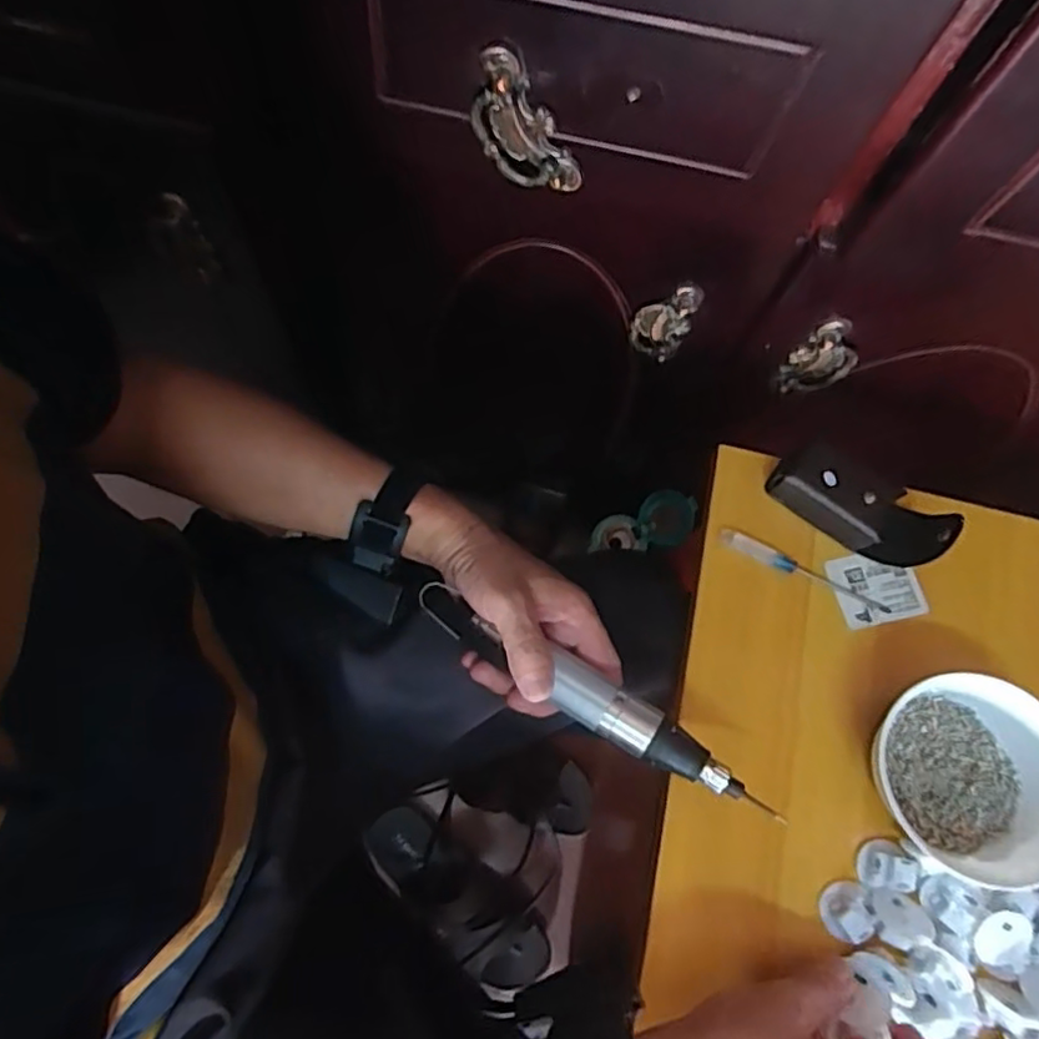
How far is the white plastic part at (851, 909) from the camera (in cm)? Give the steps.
Opposite edges: (850, 880), (850, 945)
True size across the line of sight: about 4.0 cm
Size in the image = 945 - 880 = 65 px
Focal length: about 710 px
Distance = focal length * true size / size in the image = 710 * 4.0 / 65 = 43.7 cm
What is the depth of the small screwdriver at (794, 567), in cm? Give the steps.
Opposite edges: (721, 531), (884, 613)
True size across the line of sight: about 12.8 cm
Size in the image = sqrt((884 - 721)^2 + (613 - 531)^2) = 182 px
Distance = focal length * true size / size in the image = 710 * 12.8 / 182 = 49.9 cm
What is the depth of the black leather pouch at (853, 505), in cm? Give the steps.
Opposite edges: (778, 462), (948, 551)
True size across the line of sight: about 13.2 cm
Size in the image = sqrt((948 - 778)^2 + (551 - 462)^2) = 192 px
Distance = focal length * true size / size in the image = 710 * 13.2 / 192 = 48.8 cm
